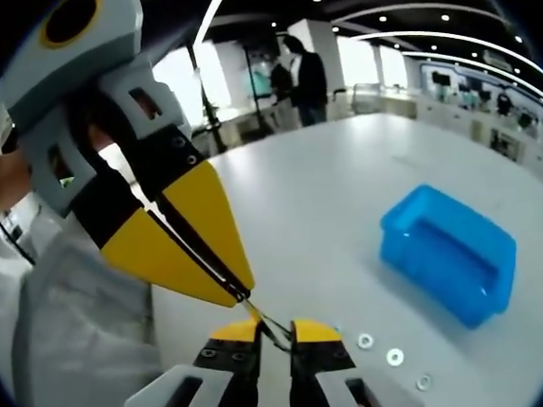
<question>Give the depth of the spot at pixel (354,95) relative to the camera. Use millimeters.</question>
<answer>2256 millimeters</answer>
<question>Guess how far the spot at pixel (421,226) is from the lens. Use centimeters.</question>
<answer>22.6 centimeters</answer>
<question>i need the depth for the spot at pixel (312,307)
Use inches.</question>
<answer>7.1 inches</answer>
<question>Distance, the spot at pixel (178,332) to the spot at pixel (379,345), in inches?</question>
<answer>8.3 inches</answer>
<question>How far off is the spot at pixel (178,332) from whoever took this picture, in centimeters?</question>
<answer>17.4 centimeters</answer>
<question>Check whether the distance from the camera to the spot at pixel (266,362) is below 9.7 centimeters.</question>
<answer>no</answer>
